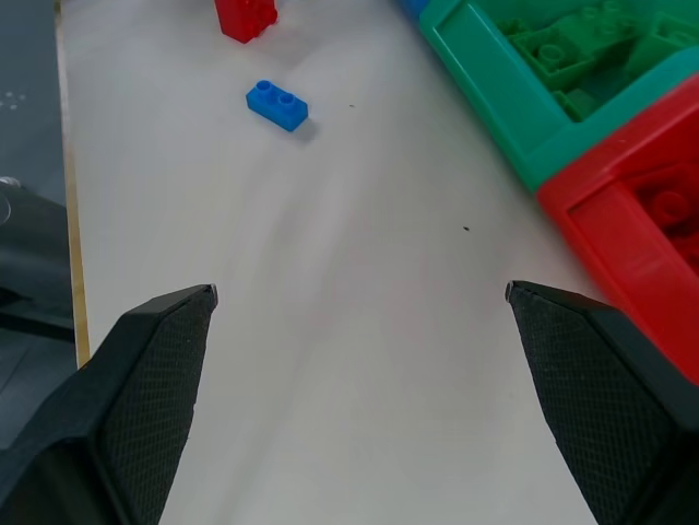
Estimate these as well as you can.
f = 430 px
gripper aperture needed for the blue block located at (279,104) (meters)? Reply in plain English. The real-world width of the blue block located at (279,104) is close to 0.018m.
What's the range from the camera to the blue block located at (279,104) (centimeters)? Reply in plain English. The blue block located at (279,104) lies at roughly 23.1cm from the camera.
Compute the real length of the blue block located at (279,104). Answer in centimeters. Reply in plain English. At its longest, the blue block located at (279,104) measures roughly 3.3cm.
